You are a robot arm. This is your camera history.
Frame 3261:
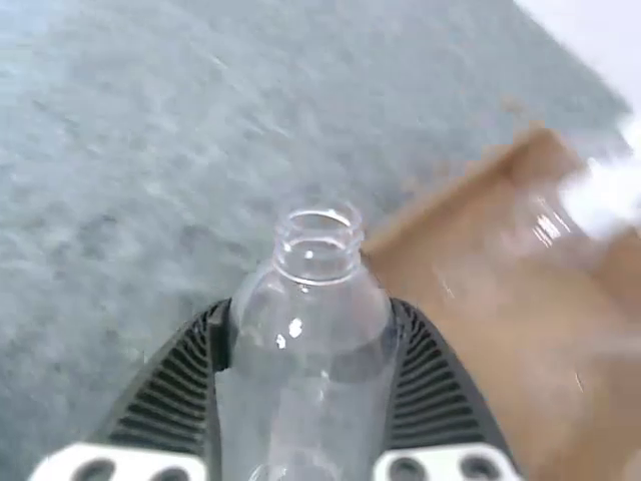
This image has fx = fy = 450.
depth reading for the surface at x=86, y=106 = 27.2 cm
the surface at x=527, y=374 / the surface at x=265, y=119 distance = 22.5 cm
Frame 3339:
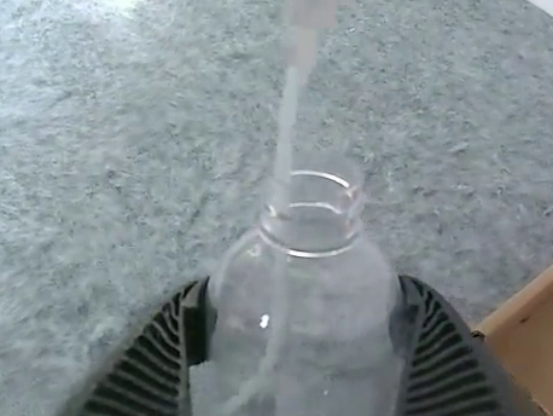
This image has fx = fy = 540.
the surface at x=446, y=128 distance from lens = 31.4 cm
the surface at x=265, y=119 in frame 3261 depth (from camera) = 29.5 cm
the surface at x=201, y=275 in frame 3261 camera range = 24.9 cm
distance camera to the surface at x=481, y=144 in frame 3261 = 32.5 cm
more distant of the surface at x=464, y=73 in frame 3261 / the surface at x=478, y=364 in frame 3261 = the surface at x=464, y=73 in frame 3261
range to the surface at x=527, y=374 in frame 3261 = 26.5 cm
